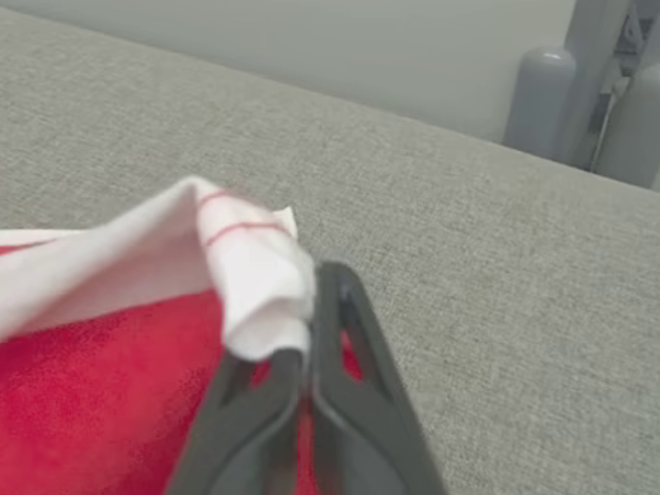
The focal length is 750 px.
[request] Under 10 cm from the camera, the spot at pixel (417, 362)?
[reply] Nope
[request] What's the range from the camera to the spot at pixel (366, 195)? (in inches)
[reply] 9.8 in
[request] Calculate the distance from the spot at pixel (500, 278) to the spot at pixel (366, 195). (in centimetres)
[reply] 5.3 cm
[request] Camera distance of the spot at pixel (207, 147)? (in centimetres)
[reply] 26.4 cm
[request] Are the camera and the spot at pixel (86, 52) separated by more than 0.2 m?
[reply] Yep
